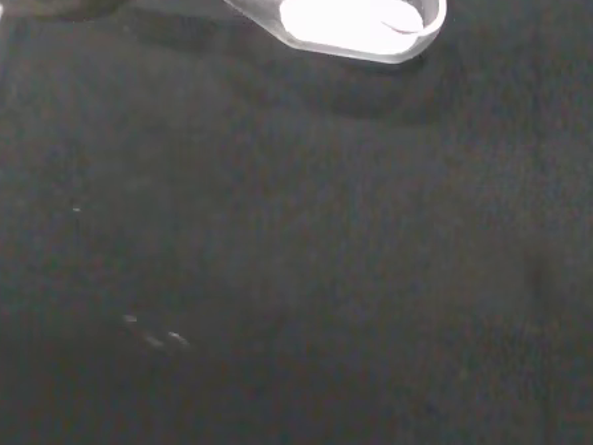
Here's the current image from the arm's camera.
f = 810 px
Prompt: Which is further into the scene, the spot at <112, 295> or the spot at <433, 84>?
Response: The spot at <433, 84> is further away.

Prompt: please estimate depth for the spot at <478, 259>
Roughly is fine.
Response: The spot at <478, 259> sits about 231 mm away.

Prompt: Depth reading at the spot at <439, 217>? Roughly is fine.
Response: Approximately 237 mm.

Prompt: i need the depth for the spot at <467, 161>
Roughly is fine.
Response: Somewhere near 246 mm.

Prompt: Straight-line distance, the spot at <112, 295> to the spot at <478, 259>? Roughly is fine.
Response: Roughly 103 mm in a straight line.

